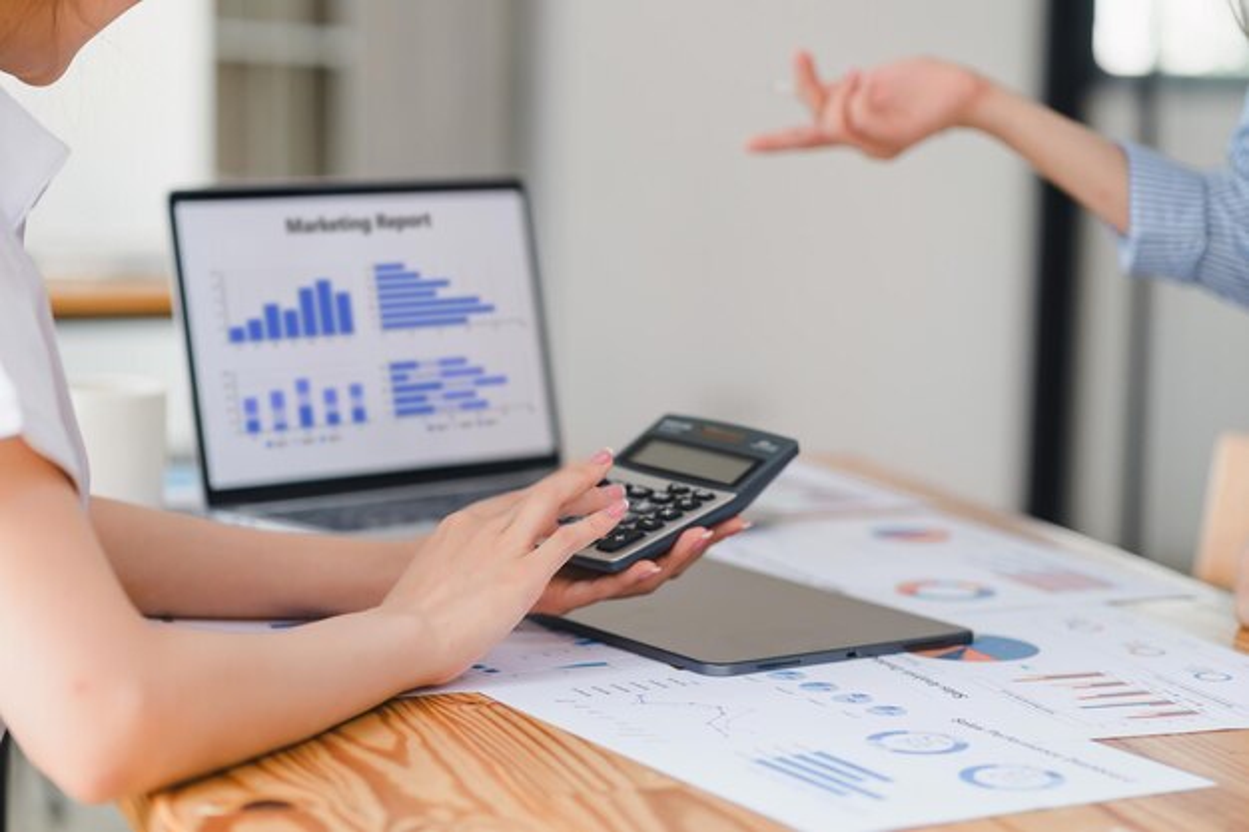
> Teleop here, how wide is the laptop located at (362, 352) so I can set the jaws? (in meters)
About 0.28 meters, judging by the image.
> What's farther from the viewpoint: the tablet located at (751, 625) or the laptop keyboard located at (380, 511)?
That would be the laptop keyboard.
> Let me know the length of the tablet located at (751, 625). (in meters)
Best guess, 0.25 meters.
> What's the z-distance of the laptop located at (362, 352) from the camera? (in meters)
About 2.14 meters.
